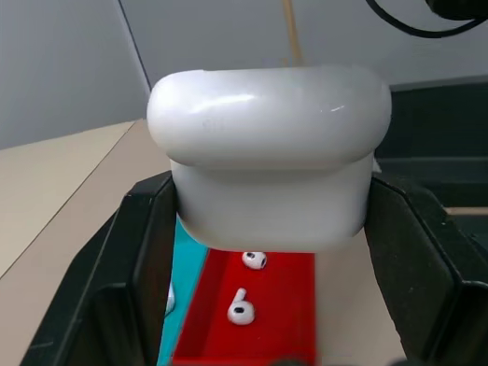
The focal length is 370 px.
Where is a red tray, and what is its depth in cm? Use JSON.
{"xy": [252, 344], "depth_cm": 22.6}
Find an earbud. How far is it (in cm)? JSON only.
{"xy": [242, 312], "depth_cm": 24.1}
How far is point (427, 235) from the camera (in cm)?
6.8
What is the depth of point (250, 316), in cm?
23.6
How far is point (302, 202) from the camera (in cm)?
8.9
